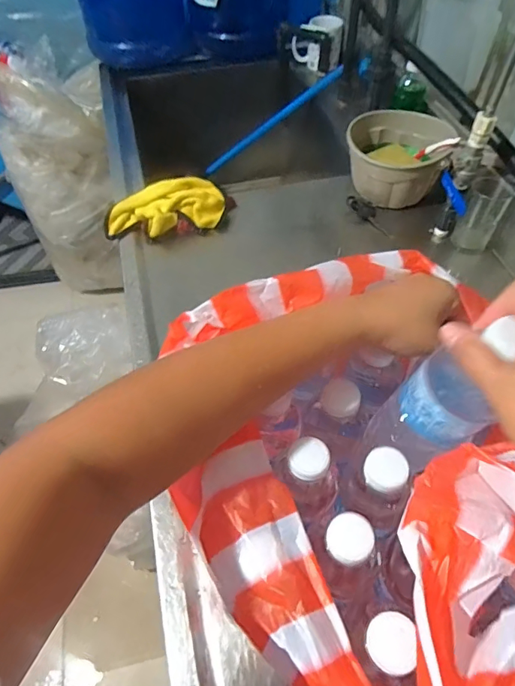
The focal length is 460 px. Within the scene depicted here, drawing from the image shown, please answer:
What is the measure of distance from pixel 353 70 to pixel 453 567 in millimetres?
1025

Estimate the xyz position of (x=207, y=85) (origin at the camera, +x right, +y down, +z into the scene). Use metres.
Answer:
(-0.132, -0.683, 1.195)

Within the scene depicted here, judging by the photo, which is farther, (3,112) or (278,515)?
(3,112)

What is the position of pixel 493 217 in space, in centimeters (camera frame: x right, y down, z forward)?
(36.6, -19.6, 70.2)

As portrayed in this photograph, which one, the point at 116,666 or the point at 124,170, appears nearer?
the point at 124,170

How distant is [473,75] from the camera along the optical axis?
0.79m

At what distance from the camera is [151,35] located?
1.08 metres

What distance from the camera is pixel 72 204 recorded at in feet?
4.41

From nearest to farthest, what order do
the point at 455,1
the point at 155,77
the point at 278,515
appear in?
the point at 278,515
the point at 455,1
the point at 155,77

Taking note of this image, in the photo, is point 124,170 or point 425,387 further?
point 124,170

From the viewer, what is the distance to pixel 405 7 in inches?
39.42

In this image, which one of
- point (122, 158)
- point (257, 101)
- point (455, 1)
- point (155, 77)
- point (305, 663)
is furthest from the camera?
point (257, 101)

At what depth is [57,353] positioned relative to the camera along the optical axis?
1.09 metres

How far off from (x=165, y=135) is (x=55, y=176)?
0.33 meters

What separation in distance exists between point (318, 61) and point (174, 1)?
14.40 inches

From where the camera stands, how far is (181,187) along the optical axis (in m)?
0.78

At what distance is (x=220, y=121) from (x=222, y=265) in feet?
2.43

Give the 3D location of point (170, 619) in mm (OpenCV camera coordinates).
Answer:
(-86, 272, 452)

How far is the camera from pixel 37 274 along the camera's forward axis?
5.757ft

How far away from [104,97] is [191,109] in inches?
10.81

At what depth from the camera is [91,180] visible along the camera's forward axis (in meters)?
1.33

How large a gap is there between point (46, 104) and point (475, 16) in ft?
3.21

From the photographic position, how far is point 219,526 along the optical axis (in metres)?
0.31
